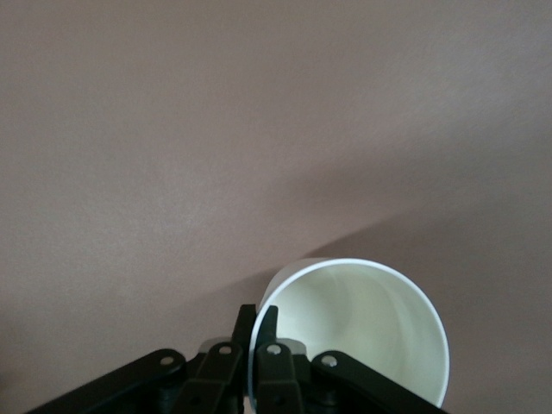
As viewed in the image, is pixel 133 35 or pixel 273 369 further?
pixel 133 35

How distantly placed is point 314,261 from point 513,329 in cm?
16.8

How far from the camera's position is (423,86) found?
0.226 meters

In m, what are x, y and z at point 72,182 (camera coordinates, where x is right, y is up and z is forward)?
(-0.147, 0.020, 0.237)

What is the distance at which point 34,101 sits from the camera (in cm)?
23.6

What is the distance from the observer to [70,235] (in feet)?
0.783

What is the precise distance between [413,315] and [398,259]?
8.1cm

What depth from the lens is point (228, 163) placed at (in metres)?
0.233

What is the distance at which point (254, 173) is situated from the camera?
0.232 meters

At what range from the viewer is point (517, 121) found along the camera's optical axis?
22.5 cm

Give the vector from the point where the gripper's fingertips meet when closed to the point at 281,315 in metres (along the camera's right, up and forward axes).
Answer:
(0.012, -0.003, 0.044)

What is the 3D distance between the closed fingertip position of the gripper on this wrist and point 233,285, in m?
0.075

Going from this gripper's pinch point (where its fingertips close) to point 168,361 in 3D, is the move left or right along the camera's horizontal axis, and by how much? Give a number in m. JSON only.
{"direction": "left", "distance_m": 0.026}

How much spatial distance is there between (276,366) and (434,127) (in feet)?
0.632

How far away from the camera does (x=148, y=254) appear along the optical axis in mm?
237

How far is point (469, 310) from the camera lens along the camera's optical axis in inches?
9.06

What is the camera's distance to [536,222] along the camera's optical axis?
22.7 centimetres

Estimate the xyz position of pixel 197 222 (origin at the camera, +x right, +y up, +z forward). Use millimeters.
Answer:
(-57, -9, 235)

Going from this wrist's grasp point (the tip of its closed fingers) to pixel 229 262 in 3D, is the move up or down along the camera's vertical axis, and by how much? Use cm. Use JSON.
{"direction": "up", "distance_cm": 2.6}

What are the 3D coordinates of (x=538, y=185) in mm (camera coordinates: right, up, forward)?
(177, 17, 226)

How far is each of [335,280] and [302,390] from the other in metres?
0.104

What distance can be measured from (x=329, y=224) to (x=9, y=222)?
0.756ft

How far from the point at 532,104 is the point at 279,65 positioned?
174mm

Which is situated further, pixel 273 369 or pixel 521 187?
pixel 521 187
